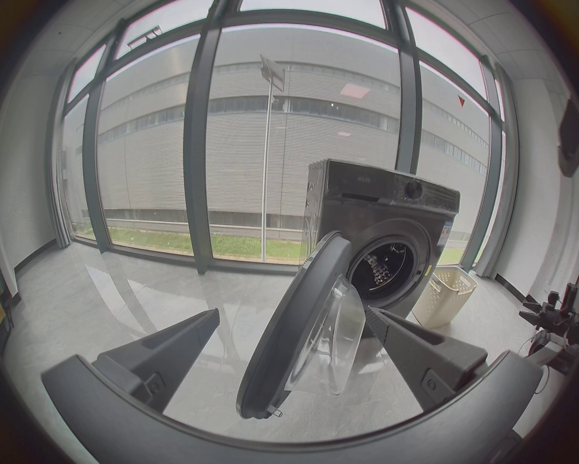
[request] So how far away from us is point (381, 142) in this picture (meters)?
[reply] That's 0.935 m.
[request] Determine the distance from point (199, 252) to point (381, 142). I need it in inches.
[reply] Looks like 61.9 in.
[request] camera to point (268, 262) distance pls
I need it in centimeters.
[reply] Close to 128.4 cm.
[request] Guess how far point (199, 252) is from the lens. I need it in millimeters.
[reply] The depth is 1078 mm.
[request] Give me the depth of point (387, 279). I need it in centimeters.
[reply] The depth is 65.9 cm.
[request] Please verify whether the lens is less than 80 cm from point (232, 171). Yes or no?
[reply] No
